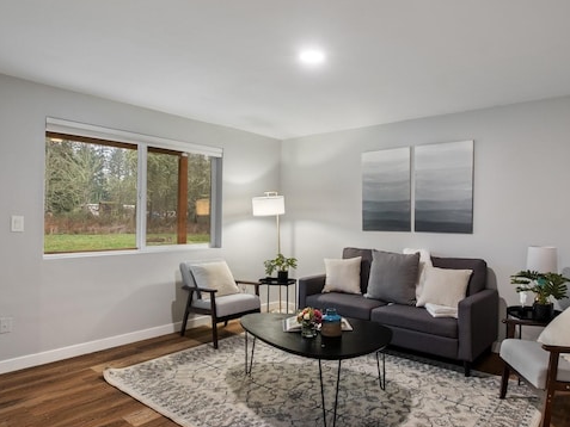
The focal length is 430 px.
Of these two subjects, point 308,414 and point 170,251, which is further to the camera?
point 170,251

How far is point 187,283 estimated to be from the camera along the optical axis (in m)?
4.54

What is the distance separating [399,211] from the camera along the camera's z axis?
4.70 metres

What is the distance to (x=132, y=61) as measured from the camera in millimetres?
3255

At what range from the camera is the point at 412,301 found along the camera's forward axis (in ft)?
13.3

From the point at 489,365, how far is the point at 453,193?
1.66 meters

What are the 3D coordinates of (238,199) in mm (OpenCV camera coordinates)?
(-561, -168, 5393)

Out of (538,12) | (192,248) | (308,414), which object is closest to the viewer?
(538,12)

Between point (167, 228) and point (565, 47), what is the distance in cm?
399

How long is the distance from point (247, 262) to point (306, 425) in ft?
9.77

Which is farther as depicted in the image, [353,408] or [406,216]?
[406,216]

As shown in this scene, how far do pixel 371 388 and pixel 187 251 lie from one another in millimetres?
2561

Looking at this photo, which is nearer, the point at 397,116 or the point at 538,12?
the point at 538,12

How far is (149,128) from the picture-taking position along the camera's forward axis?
15.0ft

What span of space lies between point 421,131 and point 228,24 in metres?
2.65

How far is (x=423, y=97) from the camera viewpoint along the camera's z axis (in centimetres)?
384

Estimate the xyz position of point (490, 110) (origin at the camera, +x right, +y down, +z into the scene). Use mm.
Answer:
(1996, -1004, 4060)

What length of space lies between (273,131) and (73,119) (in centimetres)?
226

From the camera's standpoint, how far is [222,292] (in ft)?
14.7

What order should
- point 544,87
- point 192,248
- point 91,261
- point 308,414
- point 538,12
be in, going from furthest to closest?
point 192,248, point 91,261, point 544,87, point 308,414, point 538,12

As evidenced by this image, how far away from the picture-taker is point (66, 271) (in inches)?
157

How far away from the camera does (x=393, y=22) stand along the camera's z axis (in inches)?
97.9

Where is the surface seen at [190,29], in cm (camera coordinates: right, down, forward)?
(-57, -113, 271)
